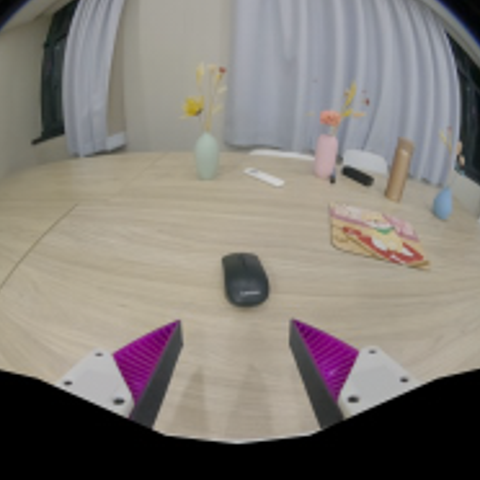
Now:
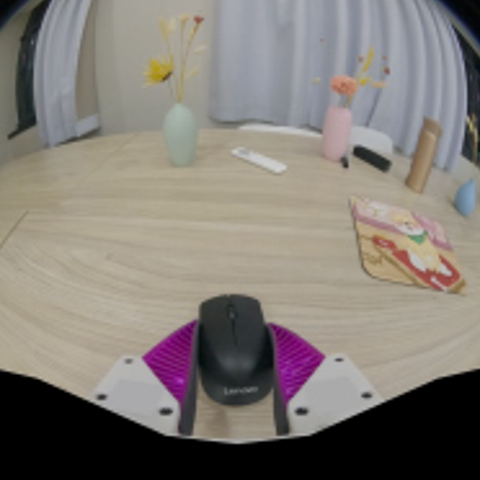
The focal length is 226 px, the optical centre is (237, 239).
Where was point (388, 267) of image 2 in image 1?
[352, 245]
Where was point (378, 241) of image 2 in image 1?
[347, 229]
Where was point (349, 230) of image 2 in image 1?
[326, 223]
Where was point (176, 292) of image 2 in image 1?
[208, 249]
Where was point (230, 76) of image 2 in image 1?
[243, 106]
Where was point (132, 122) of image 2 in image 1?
[156, 142]
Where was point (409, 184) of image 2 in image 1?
[387, 195]
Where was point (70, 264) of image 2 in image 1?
[129, 235]
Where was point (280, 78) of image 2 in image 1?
[285, 108]
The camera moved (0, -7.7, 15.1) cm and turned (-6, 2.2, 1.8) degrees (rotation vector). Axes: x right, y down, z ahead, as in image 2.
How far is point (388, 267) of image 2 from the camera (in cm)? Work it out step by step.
In image 1: (352, 245)
Lens distortion: too large to triangulate
Estimated depth ≈ 26.2 cm
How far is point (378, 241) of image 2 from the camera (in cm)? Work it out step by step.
In image 1: (347, 229)
Lens distortion: too large to triangulate
Estimated depth ≈ 30.0 cm
